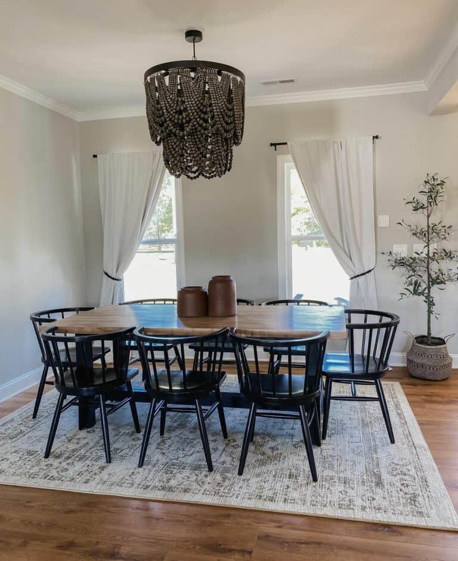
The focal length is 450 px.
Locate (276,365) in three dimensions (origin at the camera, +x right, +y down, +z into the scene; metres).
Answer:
(0.36, 0.65, 3.44)

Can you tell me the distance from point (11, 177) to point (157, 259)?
5.27ft

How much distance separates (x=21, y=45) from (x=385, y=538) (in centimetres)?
367

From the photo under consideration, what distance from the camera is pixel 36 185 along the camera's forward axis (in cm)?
420

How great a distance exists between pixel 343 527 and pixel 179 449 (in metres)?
1.11

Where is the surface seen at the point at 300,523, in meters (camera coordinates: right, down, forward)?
(0.33, 1.10, 2.06)

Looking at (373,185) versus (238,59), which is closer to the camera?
(238,59)

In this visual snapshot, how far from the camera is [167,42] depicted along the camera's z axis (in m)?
3.17

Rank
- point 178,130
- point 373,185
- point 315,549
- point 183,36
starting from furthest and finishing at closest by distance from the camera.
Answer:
point 373,185, point 183,36, point 178,130, point 315,549

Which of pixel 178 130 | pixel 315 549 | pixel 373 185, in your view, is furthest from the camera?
pixel 373 185

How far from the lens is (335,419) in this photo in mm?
3166

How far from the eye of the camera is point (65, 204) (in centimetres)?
465

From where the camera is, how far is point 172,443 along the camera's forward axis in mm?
2857

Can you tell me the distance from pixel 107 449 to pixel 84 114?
11.8 ft

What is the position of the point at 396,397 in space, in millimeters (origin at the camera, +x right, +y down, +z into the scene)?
(1319, 922, 3578)

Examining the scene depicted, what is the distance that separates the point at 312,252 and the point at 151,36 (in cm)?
245

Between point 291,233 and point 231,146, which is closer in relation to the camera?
point 231,146

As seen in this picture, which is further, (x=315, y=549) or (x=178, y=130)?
(x=178, y=130)

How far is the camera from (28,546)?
6.44ft

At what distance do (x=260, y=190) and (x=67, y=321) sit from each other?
7.82 ft

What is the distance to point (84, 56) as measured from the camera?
3.39 meters

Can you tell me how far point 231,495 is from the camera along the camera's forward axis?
2273mm

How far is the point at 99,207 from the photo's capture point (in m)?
4.92
